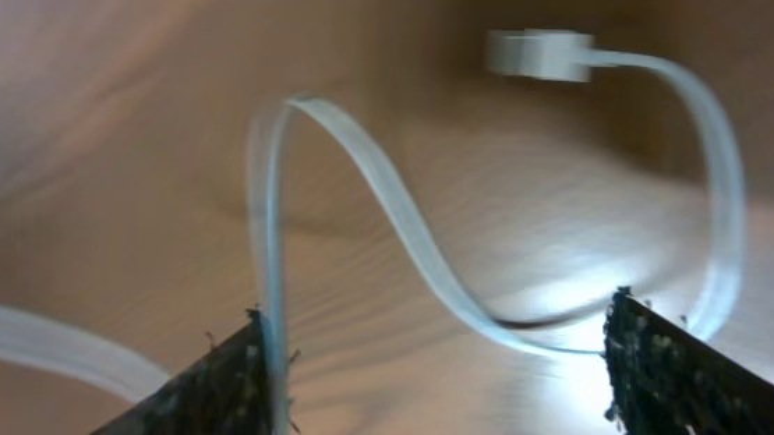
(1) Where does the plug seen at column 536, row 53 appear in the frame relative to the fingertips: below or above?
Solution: The plug seen at column 536, row 53 appears above the fingertips in the frame.
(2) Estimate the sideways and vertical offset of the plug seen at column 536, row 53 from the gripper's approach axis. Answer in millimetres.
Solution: Shift 31 mm right and 50 mm up.
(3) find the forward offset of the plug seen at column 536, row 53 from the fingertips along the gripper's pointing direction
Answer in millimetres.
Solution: Something like 68 mm.
